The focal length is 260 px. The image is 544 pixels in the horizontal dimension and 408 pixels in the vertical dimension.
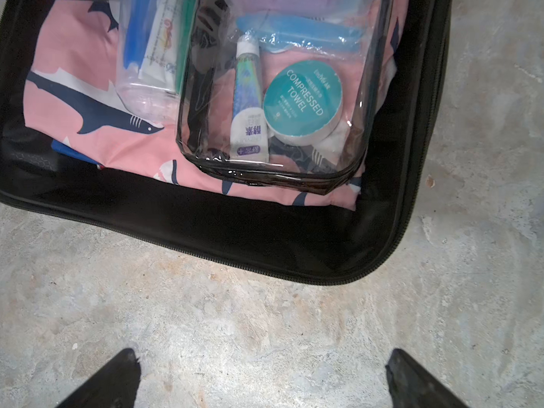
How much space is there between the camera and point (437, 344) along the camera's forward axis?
239 mm

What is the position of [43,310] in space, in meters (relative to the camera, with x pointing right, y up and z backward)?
(-0.310, -0.134, -0.327)

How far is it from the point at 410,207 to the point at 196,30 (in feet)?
0.668

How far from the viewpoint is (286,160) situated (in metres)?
0.213

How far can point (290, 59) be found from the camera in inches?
8.62

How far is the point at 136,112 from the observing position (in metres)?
0.236

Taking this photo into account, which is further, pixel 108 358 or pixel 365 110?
pixel 108 358

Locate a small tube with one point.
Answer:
(248, 115)

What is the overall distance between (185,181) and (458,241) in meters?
0.260

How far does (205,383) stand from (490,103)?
391 millimetres

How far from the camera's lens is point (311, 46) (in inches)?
8.29

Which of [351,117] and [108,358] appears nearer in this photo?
[351,117]

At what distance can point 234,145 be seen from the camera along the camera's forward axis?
224 mm

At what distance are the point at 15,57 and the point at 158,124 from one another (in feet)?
0.518

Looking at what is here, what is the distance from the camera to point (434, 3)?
0.189 meters

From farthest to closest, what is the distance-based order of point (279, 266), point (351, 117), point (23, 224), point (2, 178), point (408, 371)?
point (23, 224) → point (2, 178) → point (351, 117) → point (279, 266) → point (408, 371)

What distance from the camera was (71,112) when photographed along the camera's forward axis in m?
0.232

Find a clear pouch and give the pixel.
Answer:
(260,175)

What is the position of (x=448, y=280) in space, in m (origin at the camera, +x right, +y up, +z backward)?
(0.162, -0.067, -0.246)
